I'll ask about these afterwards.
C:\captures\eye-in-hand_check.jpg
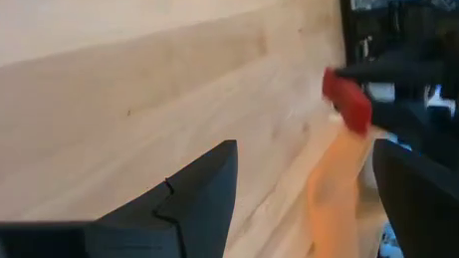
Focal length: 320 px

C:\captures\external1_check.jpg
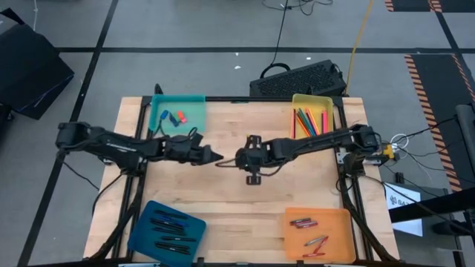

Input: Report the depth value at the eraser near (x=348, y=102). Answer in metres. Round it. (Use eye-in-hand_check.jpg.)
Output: Approx. 0.17 meters
